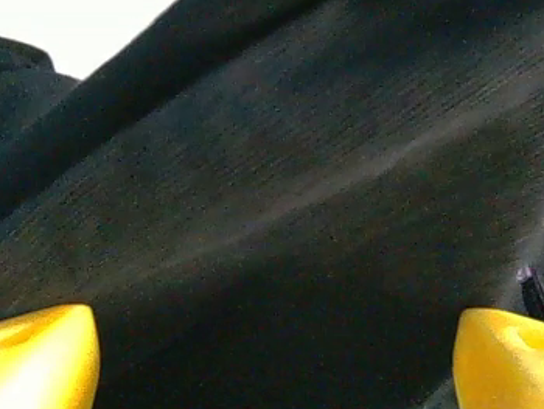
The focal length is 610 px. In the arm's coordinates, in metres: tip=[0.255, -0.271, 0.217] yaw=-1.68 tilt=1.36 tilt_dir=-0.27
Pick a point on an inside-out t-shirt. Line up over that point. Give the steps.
Inside-out t-shirt: pixel (361, 165)
Where the gripper would land: (275, 339)
Gap right in the picture ≈ -0.006 m (as if seen from straight overhead; perspective puts the point's pixel right of the landing spot)
Gap up in the picture ≈ 0.011 m
Picture right, in the arm's axes = (cos(yaw), sin(yaw)) = (cos(-1.68), sin(-1.68)) = (-0.109, -0.994)
Picture up, in the arm's axes = (-sin(yaw), cos(yaw)) = (0.994, -0.109)
Move = gap right × picture right + gap up × picture up = -0.006 × (-0.109, -0.994) + 0.011 × (0.994, -0.109) = (0.012, 0.005) m
Target = tip + move = (0.255, -0.271) + (0.012, 0.005) = (0.267, -0.266) m
Length of the move = √(0.012² + 0.005²) = 0.013 m
Lined up to begin with (within 0.02 m)? 0.013 < 0.02, so yes
